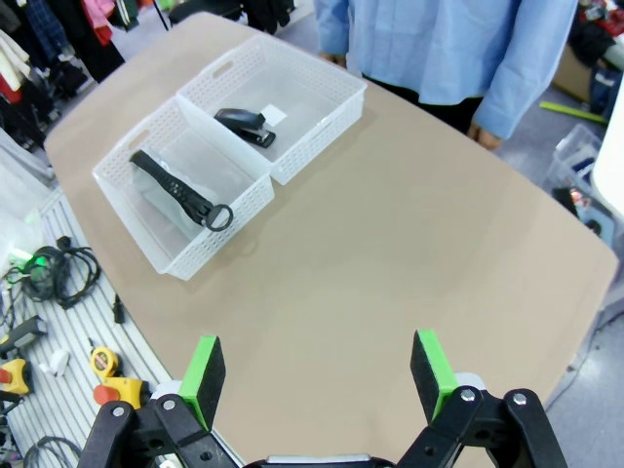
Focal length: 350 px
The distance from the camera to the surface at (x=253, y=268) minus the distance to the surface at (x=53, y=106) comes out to -178.8 cm.
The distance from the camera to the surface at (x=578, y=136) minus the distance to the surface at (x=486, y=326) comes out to 98.6 cm.
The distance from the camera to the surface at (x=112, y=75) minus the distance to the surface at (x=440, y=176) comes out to 28.3 cm.
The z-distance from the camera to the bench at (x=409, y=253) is 48.5 cm.
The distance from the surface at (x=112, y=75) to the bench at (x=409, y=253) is 90.6 cm.
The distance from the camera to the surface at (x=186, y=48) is 78.3 cm.
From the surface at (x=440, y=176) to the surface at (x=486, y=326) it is 23.8 cm.
